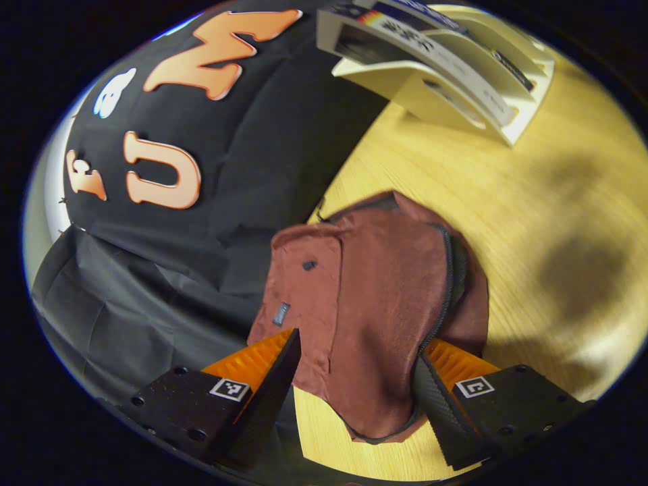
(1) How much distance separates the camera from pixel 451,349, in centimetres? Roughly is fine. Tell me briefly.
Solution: The range from the camera to pixel 451,349 is 10 cm.
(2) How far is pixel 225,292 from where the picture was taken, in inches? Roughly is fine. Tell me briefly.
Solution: The distance from the camera to pixel 225,292 is 28 in.
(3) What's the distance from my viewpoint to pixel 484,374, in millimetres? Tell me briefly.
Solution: Pixel 484,374 appears at a camera distance of 65 mm.
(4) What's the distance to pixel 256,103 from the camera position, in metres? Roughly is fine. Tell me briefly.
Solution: In this image, the depth of pixel 256,103 is roughly 0.39 m.
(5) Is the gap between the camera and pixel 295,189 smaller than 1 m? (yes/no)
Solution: yes
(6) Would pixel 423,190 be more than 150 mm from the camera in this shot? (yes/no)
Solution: yes
